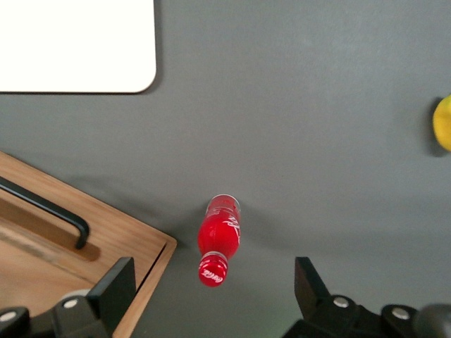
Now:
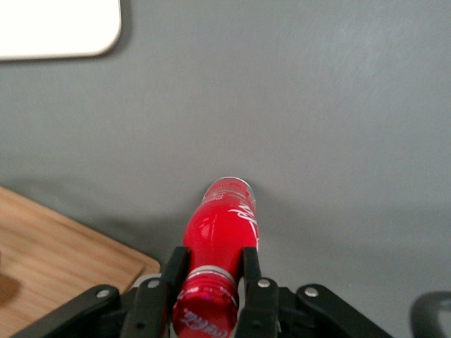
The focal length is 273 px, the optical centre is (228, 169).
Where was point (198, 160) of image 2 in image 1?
[206, 170]
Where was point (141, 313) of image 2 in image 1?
on the gripper
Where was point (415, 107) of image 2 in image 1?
[360, 140]
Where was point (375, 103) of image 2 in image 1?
[333, 136]
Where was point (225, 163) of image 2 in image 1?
[226, 173]
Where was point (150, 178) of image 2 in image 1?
[172, 181]
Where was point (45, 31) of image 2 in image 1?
[101, 74]
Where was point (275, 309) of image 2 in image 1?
on the gripper
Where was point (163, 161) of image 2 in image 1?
[182, 170]
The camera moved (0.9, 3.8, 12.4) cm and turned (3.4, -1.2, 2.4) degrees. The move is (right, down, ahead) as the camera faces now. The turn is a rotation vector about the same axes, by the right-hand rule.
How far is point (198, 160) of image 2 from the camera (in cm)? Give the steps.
Same point in image 1: (206, 170)
Lens distortion: small
Without the rotation = (206, 170) rotated by (-3.4, 1.2, -2.4) degrees = (212, 187)
Disparity in y = 187 - 160 = 27 px
Pixels from centre = 187 - 169 = 18 px
Depth = (focal length · move down - pixels from centre · move ahead) / disparity = (273 · 3.8 - 18 · 12.4) / 27 = (1037.4 - 223.2) / 27 = 814.2 / 27 = 30.2 cm
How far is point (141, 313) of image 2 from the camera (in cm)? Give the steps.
Same point in image 1: it moves with the camera, so can't triangulate
Estimated depth ≈ 8.8 cm
